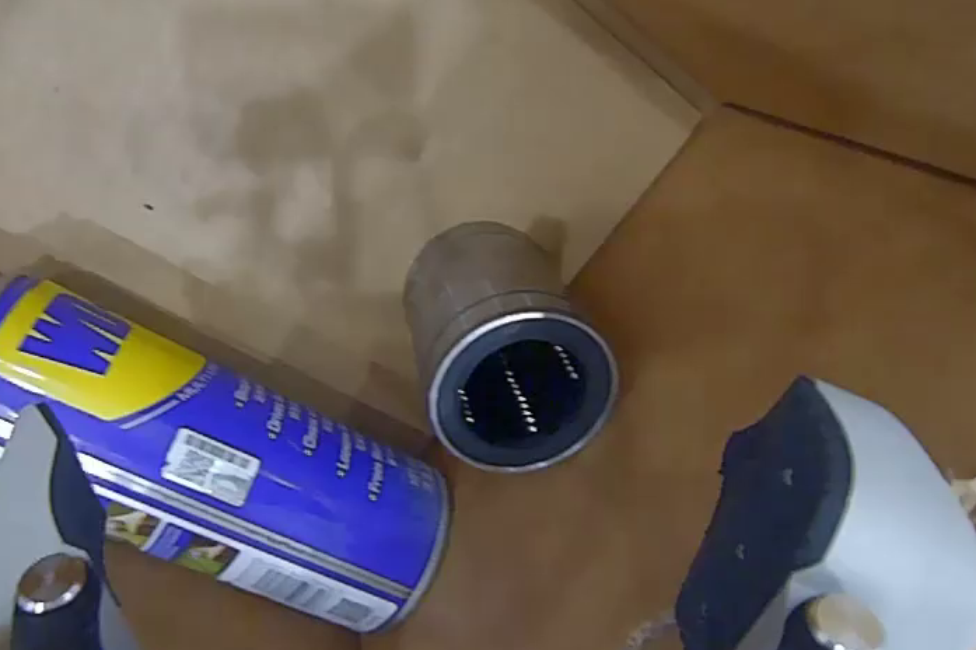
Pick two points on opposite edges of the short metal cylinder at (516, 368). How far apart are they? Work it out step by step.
Real span ≈ 8.0 cm
Endpoints: (483, 222), (539, 466)
Apparent span = sqrt((539 - 483)^2 + (466 - 222)^2) = 250 px
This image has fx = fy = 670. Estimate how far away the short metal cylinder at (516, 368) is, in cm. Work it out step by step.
Depth = focal length * real span / apparent span = 670 * 8.0 / 250 = 21.4 cm
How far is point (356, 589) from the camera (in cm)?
22.1
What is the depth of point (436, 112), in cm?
20.7
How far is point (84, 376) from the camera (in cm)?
19.1
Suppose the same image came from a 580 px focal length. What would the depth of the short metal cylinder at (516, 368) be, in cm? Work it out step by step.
Depth = focal length * real span / apparent span = 580 * 8.0 / 250 = 18.6 cm
